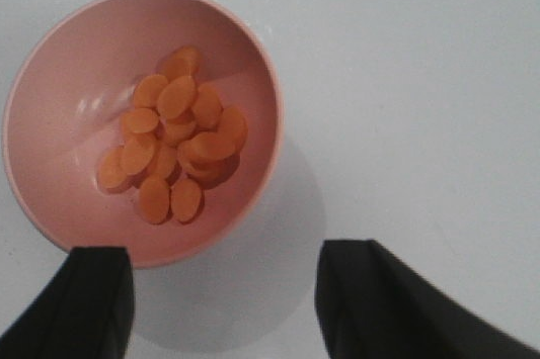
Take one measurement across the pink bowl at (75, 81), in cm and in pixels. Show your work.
Actual size ≈ 13.6 cm
Edges: (11, 93), (276, 156)
Size in the image = √((276 - 11)² + (156 - 93)²) = 272 px
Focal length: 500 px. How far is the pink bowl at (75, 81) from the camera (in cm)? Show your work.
Depth = focal length · actual size / size in the image = 500 · 13.6 / 272 = 25.0 cm
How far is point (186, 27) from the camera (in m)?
0.271
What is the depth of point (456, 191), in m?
0.266
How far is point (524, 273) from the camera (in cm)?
25.2
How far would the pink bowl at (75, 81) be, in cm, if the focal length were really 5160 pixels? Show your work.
Depth = focal length · actual size / size in the image = 5160 · 13.6 / 272 = 258.0 cm
